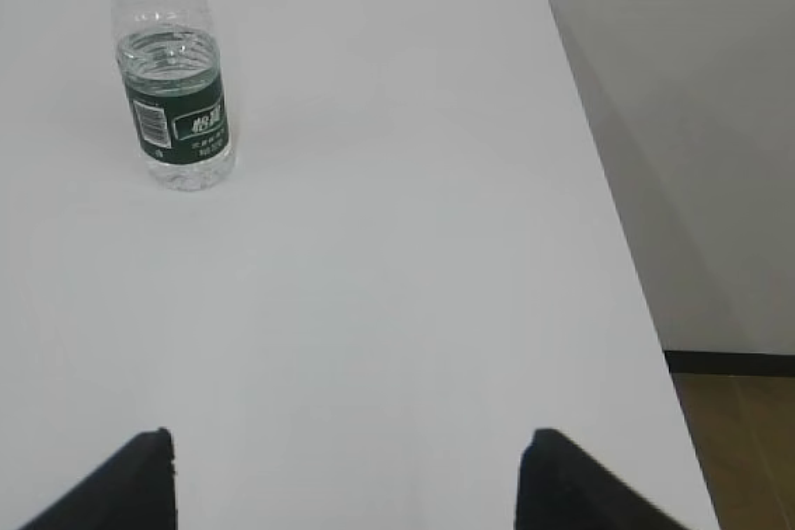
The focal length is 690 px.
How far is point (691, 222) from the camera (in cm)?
104.5
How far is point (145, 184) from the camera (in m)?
0.450
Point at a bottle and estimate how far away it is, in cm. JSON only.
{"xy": [174, 96], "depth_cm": 41.1}
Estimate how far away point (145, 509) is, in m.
0.100
